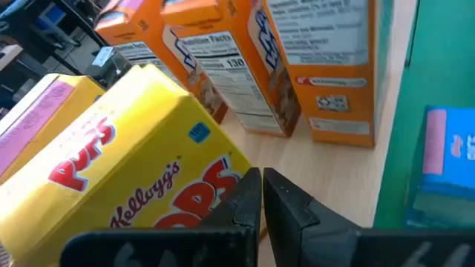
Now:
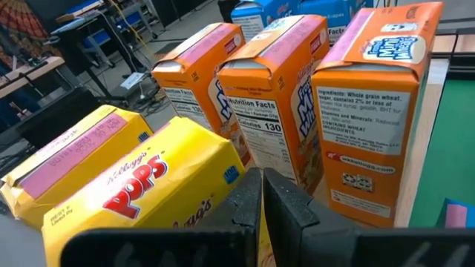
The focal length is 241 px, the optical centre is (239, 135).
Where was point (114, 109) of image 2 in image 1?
[57, 76]
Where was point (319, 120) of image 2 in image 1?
[279, 42]
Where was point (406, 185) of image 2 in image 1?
[386, 100]
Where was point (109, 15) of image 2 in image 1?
out of view
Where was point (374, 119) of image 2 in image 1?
[335, 25]
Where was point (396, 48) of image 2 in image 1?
out of view
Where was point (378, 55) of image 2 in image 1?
out of view
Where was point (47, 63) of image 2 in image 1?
[4, 54]
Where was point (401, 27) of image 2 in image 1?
out of view
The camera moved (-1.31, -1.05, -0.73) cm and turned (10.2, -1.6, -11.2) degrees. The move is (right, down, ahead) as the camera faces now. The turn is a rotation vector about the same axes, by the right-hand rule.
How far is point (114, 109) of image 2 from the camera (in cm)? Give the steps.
In image 1: (57, 76)
Lens distortion: small
Corrected for the turn = (57, 76) rotated by (-10.2, 1.6, 11.2) degrees = (84, 89)
Disparity in x = 84 − 114 = -30 px
Pixels from centre = 84 − 239 = -155 px
Depth = (focal length × move right − pixels from centre × move ahead) ÷ disparity = (241 × (-1.31) − (-155) × (-0.73)) ÷ (-30) = (-315.71 − 113.15) ÷ (-30) = -428.86 ÷ (-30) = 14.3 cm
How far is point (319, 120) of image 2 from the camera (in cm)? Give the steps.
In image 1: (279, 42)
Lens distortion: small
Corrected for the turn = (279, 42) rotated by (-10.2, 1.6, 11.2) degrees = (296, 98)
Disparity in x = 296 − 319 = -23 px
Pixels from centre = 296 − 239 = 57 px
Depth = (focal length × move right − pixels from centre × move ahead) ÷ disparity = (241 × (-1.31) − 57 × (-0.73)) ÷ (-23) = (-315.71 − (-41.61)) ÷ (-23) = -274.1 ÷ (-23) = 11.9 cm
